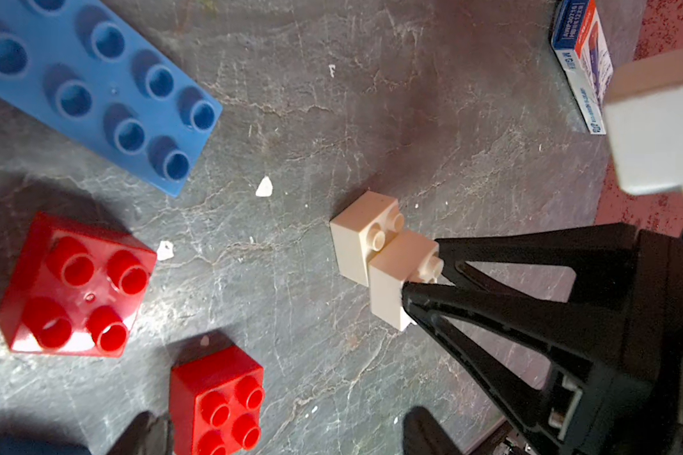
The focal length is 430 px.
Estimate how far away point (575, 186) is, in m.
0.50
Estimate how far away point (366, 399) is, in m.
0.27
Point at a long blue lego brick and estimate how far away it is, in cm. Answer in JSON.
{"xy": [50, 50], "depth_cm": 10.3}
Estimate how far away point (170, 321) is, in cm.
16.2
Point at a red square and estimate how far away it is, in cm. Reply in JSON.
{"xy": [79, 281], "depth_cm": 11.4}
